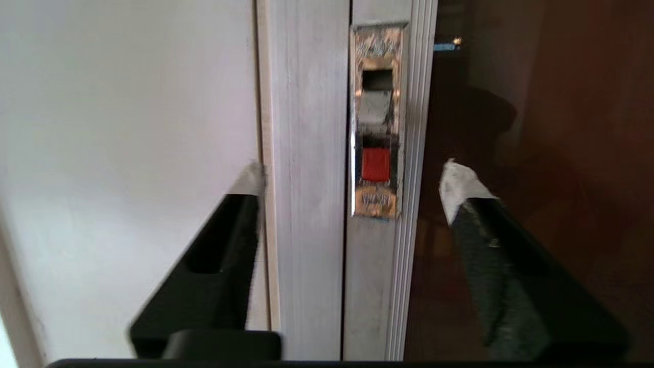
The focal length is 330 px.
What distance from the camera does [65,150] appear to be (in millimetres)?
471

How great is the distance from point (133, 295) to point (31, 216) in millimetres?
212

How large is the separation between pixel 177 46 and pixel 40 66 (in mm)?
221

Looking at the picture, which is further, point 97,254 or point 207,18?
point 97,254

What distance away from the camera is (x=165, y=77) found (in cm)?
40.2

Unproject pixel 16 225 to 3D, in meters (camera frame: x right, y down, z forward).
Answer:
(-0.518, 0.065, 0.537)

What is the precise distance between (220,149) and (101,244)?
27.1 cm

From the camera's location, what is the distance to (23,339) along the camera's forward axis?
619 millimetres

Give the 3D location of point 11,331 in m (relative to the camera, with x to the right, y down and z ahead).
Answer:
(-0.602, 0.276, 0.616)

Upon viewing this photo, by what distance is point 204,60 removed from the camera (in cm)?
38.4

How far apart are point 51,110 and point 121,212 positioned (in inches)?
6.74

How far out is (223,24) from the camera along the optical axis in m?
0.36

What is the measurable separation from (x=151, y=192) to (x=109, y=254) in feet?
0.48

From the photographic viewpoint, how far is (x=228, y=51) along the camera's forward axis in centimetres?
37.4

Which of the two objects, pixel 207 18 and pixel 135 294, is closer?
pixel 207 18

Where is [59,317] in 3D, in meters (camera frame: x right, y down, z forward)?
(-0.478, 0.233, 0.574)

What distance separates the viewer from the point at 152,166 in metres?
0.44

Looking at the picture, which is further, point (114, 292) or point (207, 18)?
point (114, 292)

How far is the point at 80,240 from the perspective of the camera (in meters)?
0.51

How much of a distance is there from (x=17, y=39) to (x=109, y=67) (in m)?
0.15

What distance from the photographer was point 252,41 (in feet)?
1.20
